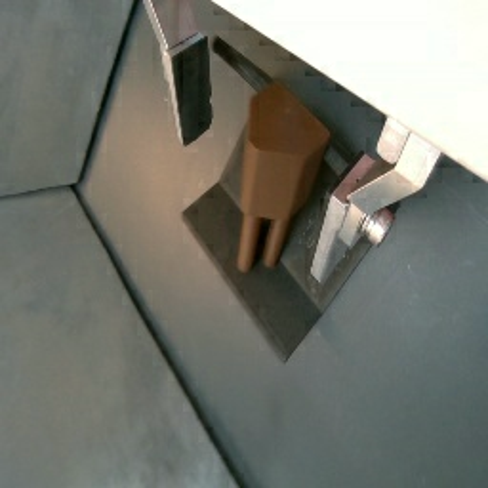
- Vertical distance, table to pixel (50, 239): 1.5 in
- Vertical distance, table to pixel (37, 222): 1.6 in
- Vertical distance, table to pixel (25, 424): 3.9 in
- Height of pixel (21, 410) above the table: 3.9 in
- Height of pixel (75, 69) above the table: 1.1 in
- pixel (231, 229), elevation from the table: 0.7 in
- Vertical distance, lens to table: 8.7 in
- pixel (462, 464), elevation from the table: 0.0 in
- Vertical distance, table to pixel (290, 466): 0.0 in
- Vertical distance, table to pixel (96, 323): 1.4 in
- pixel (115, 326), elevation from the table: 1.1 in
